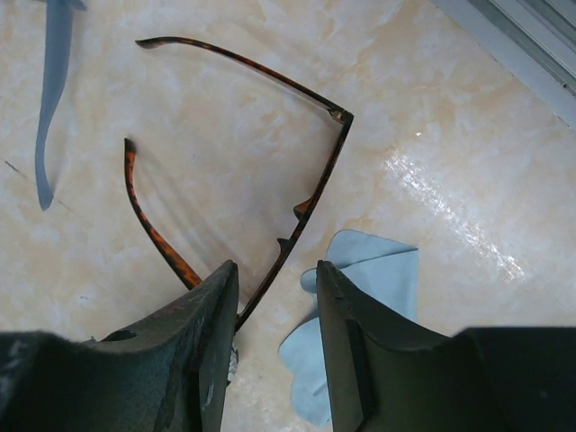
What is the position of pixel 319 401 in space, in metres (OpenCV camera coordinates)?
(0.021, 0.126, 0.241)

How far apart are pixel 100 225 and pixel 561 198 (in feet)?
1.00

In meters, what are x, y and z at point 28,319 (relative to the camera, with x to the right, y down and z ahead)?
(-0.206, 0.080, 0.277)

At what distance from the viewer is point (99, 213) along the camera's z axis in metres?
0.26

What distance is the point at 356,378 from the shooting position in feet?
0.24

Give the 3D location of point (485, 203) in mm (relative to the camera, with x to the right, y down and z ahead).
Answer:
(121, -9, 214)

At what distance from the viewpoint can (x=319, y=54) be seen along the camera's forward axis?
0.22m

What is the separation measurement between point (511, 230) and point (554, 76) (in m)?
0.09

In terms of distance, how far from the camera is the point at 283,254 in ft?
0.77

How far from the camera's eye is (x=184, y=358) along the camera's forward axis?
0.07m

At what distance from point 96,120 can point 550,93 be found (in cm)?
29.3

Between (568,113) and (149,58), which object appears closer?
(568,113)

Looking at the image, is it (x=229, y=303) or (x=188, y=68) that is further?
(x=188, y=68)

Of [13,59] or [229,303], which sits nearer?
[229,303]

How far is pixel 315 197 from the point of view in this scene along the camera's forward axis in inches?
8.96

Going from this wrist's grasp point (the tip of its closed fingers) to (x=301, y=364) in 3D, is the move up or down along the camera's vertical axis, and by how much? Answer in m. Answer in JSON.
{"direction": "down", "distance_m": 0.079}

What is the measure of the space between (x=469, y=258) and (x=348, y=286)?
14.4 centimetres

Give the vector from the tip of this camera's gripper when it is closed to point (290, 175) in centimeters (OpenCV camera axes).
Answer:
(0.5, -4.9, 8.2)

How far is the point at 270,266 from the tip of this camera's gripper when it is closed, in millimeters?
92

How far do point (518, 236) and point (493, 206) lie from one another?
24mm

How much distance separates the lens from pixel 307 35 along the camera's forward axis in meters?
0.22

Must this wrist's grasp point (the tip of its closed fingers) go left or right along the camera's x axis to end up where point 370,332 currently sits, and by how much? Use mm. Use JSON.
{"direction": "right", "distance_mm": 21}

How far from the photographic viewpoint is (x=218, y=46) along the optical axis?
0.756 ft

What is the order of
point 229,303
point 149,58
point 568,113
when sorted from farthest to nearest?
point 149,58
point 568,113
point 229,303

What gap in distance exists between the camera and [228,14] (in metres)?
0.23

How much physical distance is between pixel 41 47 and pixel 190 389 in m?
0.29

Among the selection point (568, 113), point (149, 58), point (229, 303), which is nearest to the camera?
point (229, 303)
